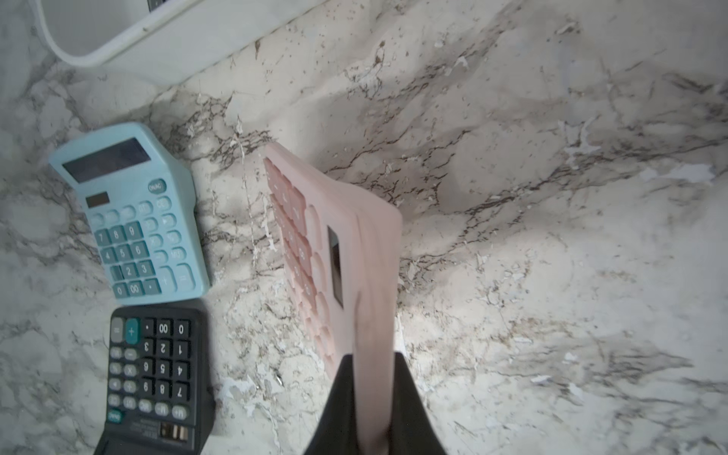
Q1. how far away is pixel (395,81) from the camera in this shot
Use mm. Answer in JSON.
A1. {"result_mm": 182}

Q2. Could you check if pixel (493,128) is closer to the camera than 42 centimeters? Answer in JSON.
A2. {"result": true}

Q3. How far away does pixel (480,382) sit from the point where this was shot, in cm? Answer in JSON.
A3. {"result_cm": 18.0}

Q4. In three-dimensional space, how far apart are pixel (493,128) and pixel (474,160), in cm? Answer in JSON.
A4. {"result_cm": 2.2}

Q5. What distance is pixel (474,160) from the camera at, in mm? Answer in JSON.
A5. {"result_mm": 173}

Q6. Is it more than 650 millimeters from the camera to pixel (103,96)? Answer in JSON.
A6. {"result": false}

